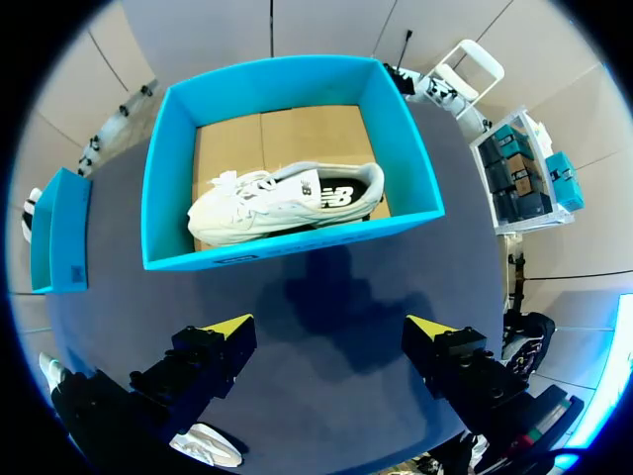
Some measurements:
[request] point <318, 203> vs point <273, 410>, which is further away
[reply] Point <273, 410>
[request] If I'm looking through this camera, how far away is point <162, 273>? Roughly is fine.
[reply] 11 in
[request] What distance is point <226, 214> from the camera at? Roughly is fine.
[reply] 10 in
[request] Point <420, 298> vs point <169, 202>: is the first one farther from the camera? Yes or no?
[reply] Yes
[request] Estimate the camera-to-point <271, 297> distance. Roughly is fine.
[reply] 13 in
